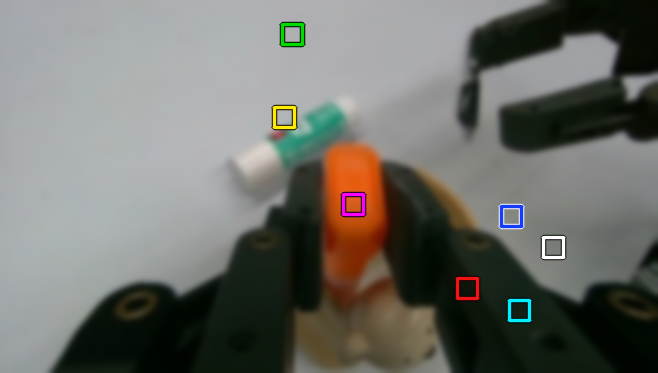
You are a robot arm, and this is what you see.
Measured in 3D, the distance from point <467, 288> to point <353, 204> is 4.0 centimetres.
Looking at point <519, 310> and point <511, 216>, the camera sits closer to point <519, 310>.
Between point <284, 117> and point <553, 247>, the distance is 21.6 centimetres.
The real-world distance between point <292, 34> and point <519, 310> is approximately 29.5 centimetres.
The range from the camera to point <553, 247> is 23.9 centimetres.
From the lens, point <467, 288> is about 6.3 centimetres away.
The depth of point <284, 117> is 25.1 centimetres.
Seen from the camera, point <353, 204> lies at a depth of 9.4 centimetres.
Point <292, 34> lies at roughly 29.7 centimetres from the camera.
